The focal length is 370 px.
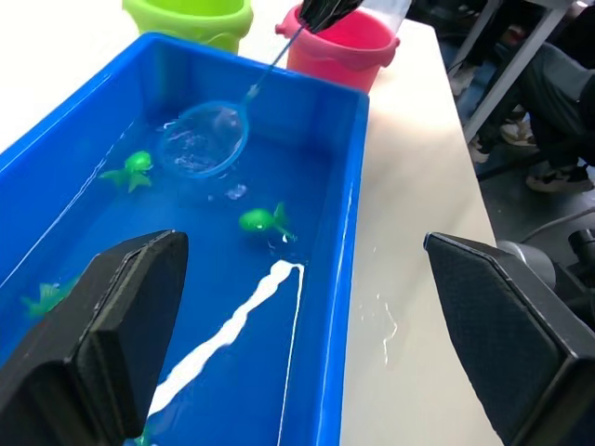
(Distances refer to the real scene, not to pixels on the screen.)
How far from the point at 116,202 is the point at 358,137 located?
6.15 inches

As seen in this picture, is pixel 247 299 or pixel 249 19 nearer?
pixel 247 299

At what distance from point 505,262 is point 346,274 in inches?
3.64

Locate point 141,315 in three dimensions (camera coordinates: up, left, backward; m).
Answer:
(-0.015, 0.027, -0.064)

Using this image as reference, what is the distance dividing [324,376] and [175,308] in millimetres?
66

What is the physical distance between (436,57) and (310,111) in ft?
1.261

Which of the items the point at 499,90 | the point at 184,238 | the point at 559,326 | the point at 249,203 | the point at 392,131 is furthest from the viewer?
the point at 499,90

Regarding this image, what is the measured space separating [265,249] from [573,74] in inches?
47.73

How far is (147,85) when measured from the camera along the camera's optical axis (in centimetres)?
26.4

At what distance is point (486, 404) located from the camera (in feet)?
0.232

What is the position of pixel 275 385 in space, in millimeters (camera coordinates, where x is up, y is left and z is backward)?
(-76, 11, -177)

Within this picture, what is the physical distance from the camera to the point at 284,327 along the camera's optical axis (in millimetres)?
196

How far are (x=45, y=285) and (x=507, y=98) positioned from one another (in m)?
1.465

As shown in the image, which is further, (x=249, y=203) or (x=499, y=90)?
(x=499, y=90)

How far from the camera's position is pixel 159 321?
0.241 feet

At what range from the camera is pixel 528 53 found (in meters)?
1.079

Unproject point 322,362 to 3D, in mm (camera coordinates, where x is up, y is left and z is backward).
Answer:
(-49, -9, -133)

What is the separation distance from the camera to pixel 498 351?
0.217 feet

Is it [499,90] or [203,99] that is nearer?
[203,99]

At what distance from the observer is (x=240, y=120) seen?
0.897 ft

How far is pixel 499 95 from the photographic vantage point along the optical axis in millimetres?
1218

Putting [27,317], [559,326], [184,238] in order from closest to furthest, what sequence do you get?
[559,326] → [184,238] → [27,317]

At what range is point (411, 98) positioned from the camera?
1.463ft
